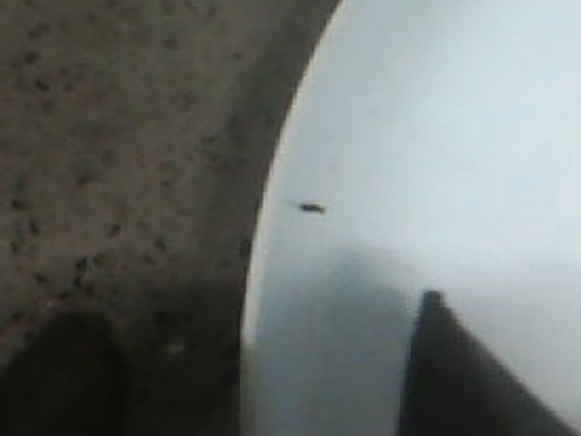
**Question:** Less than 20 cm from the camera: is that where the point at 106,411 is? Yes or no?
**Answer:** yes

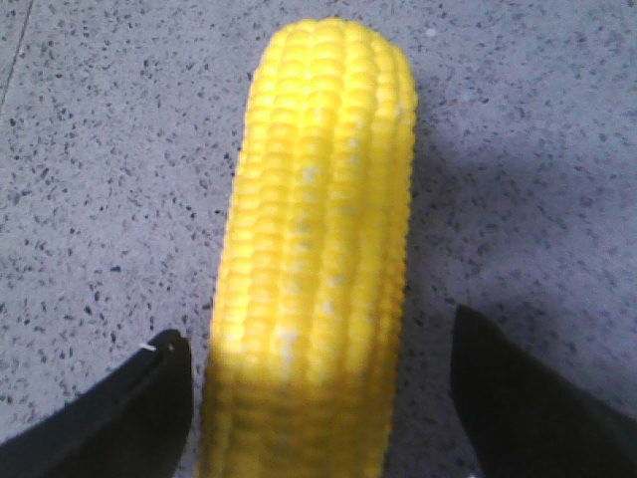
**Question:** Less than 21 cm from the camera: is that where the point at 608,321 is? Yes or no?
**Answer:** yes

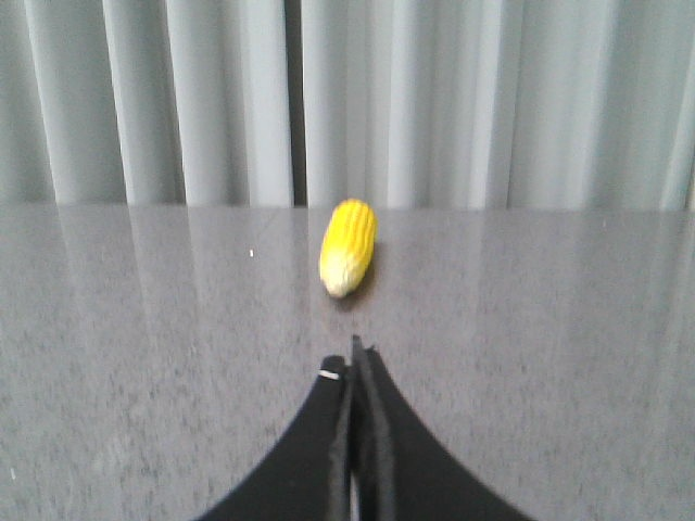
**Question:** Less than 20 cm from the camera: is that where the point at 469,436 is? Yes or no?
**Answer:** no

